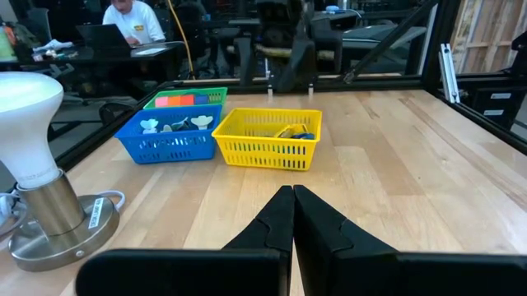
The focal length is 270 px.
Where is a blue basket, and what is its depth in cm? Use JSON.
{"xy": [185, 145], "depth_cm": 40.7}
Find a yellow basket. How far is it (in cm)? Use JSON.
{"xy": [251, 124], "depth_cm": 47.9}
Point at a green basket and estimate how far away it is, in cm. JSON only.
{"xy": [216, 94], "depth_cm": 58.4}
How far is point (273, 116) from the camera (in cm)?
46.6
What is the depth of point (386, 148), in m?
0.429
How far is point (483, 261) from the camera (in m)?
0.034
